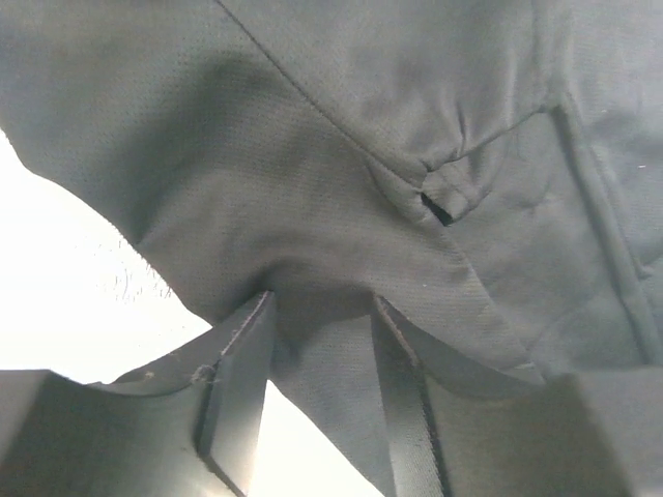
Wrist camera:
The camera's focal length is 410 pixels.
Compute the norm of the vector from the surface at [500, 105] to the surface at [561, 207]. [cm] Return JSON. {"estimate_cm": 6.0}
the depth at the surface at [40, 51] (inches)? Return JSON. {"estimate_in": 4.0}
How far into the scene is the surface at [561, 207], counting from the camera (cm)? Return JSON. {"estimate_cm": 17.4}
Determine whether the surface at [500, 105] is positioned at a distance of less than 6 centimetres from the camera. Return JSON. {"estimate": false}
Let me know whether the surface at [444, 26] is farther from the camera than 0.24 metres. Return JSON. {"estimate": false}
